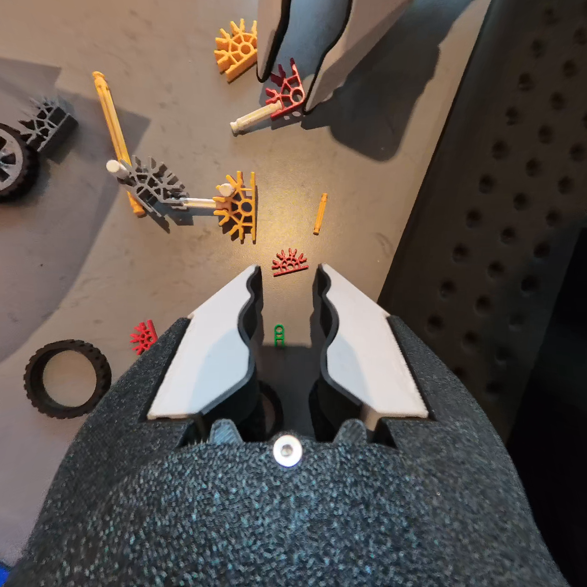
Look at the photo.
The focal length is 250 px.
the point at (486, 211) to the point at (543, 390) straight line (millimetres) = 109
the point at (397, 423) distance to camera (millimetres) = 60
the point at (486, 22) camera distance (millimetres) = 158
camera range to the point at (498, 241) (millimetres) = 142
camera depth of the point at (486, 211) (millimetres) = 141
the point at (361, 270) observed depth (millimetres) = 160
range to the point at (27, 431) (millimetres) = 146
